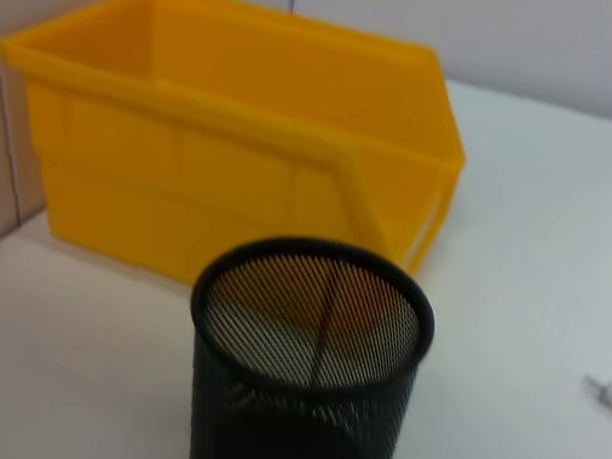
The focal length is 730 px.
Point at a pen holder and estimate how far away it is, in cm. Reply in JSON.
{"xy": [315, 330], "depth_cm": 30.2}
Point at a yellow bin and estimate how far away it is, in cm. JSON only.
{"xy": [202, 127], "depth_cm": 33.6}
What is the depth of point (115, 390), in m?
0.349
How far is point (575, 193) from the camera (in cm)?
54.7
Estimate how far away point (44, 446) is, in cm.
32.0
